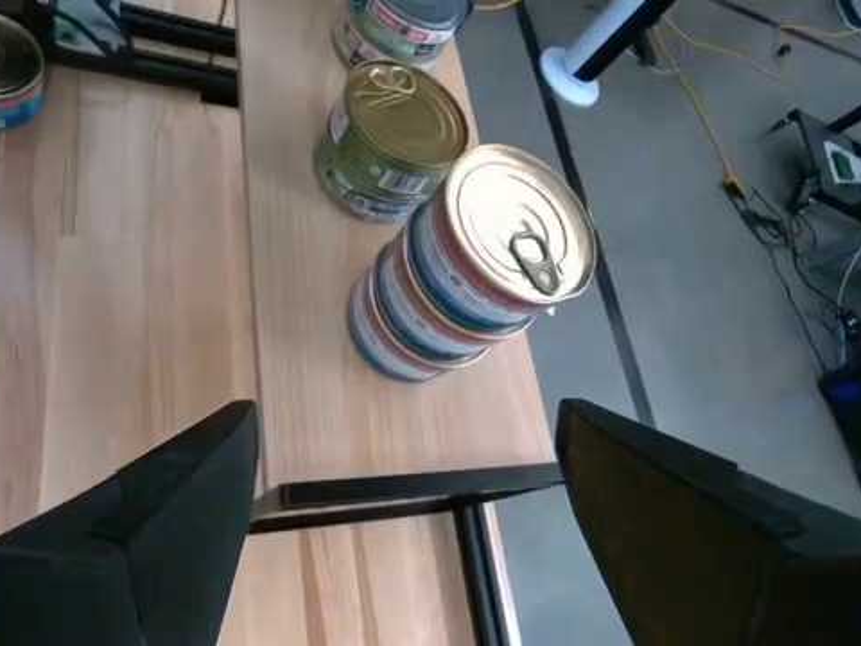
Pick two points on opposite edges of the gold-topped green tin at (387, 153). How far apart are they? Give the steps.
Physical size ≈ 10.5 cm
Edges: (359, 218), (424, 72)
Size in the image = √((424 − 359)² + (218 − 72)²) = 160 px
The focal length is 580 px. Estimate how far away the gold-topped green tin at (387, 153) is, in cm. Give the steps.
Distance from the camera = focal length × physical size / size in the image = 580 × 10.5 / 160 = 38.1 cm
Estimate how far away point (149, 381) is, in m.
0.443
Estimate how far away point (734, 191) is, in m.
2.627
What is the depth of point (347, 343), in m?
0.357
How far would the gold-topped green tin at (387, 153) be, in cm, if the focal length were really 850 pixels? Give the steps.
Distance from the camera = focal length × physical size / size in the image = 850 × 10.5 / 160 = 55.8 cm
